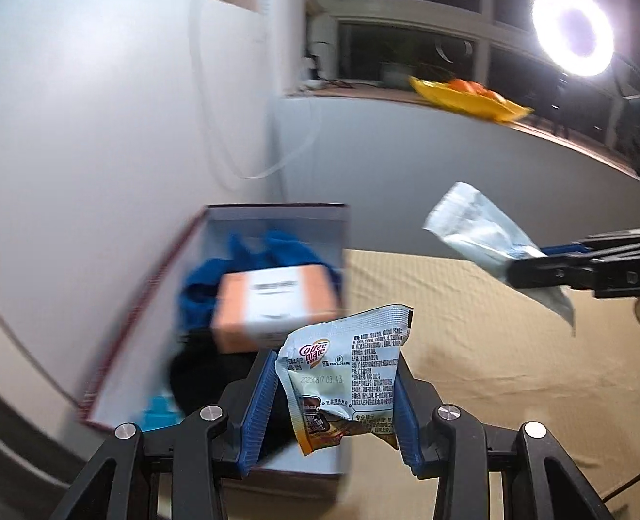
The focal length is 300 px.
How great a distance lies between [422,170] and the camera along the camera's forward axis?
0.621 metres

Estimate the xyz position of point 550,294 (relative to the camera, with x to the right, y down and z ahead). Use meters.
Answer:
(0.144, 0.019, 0.146)

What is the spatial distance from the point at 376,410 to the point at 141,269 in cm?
27.7

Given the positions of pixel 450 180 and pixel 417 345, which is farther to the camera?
pixel 450 180

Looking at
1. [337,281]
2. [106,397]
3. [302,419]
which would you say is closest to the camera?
[302,419]

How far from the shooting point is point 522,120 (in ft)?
2.027

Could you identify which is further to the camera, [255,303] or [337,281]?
[337,281]

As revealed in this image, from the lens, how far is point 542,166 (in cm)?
54.2

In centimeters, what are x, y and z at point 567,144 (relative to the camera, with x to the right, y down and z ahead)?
(61.2, -30.3, 51.3)

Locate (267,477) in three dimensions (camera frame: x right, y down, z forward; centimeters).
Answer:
(-3.0, 12.0, 13.2)

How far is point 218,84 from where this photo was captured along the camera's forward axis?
1.194ft

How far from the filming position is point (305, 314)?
25.0 cm

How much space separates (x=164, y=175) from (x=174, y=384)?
220 mm

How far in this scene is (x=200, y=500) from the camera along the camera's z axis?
0.042m

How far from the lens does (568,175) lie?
532 mm

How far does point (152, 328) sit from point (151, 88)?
24.4 cm

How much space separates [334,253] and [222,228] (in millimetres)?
157

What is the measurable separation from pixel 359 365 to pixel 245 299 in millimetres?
188

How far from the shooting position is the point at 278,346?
0.256 meters

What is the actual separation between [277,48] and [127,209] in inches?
20.49

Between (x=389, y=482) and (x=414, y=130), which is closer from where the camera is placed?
(x=389, y=482)

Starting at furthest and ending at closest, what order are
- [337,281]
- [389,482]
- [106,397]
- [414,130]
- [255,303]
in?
[414,130] → [337,281] → [255,303] → [389,482] → [106,397]

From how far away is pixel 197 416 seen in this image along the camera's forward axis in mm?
70
